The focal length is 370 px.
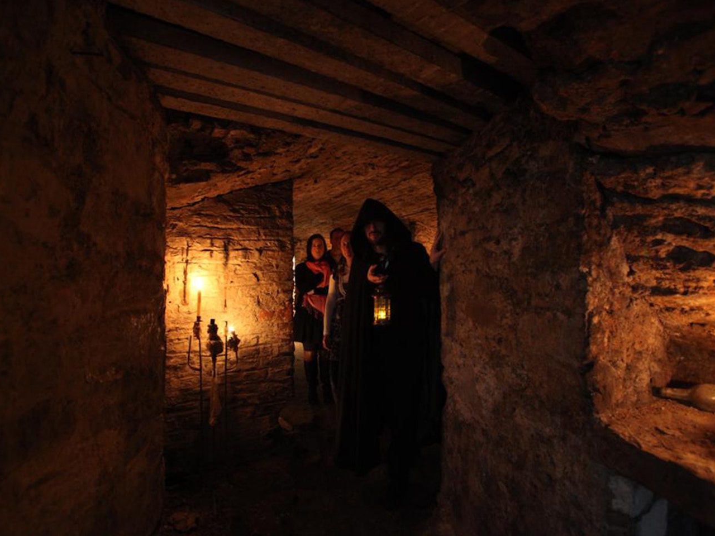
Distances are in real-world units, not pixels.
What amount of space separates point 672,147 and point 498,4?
787mm

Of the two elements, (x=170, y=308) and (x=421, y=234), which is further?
(x=421, y=234)

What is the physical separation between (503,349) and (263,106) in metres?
1.70

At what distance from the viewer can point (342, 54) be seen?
1450mm

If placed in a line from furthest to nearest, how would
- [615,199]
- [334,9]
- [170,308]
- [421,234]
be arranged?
[421,234] → [170,308] → [615,199] → [334,9]

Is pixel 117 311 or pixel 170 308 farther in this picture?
pixel 170 308

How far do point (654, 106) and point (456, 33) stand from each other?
70 cm

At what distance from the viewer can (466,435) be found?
217 centimetres

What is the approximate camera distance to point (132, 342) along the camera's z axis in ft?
4.91

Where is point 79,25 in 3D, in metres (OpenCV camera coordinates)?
(-0.81, -0.71, 1.12)

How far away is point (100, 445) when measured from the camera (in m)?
1.26

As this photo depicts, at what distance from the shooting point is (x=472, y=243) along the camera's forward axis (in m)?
2.13

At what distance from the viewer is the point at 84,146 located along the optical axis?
1191mm

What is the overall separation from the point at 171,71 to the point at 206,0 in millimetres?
442

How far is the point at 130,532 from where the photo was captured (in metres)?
1.42

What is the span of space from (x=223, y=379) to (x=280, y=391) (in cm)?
64

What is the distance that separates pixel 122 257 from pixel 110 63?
67 centimetres

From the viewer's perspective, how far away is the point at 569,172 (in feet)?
4.83

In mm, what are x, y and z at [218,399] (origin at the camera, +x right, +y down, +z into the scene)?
(-1385, 1321, 3763)

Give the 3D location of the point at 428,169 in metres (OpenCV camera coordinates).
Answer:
(0.78, -1.07, 3.96)

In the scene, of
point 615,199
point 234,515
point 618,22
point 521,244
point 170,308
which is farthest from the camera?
point 170,308

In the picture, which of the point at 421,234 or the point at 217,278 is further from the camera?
the point at 421,234

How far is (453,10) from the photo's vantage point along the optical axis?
3.86ft
